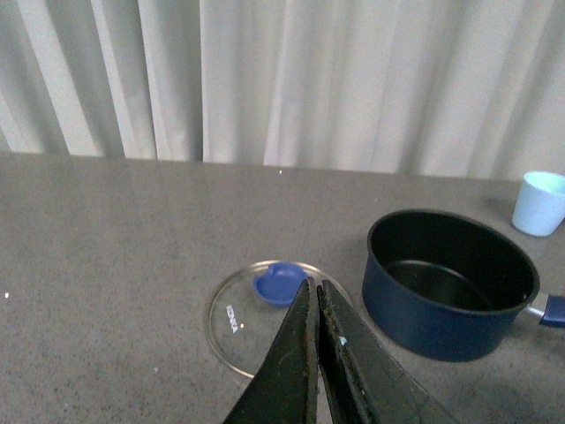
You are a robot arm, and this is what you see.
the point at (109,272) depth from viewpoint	18 in
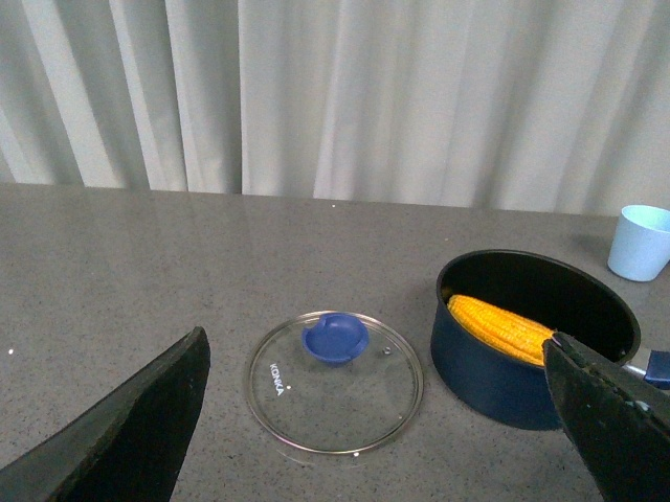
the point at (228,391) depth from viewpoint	15 in
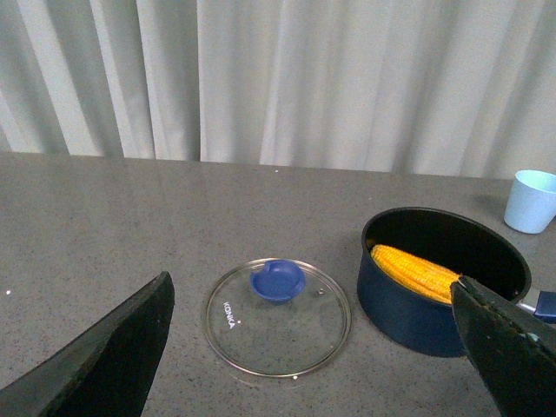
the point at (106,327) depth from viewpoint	3 in
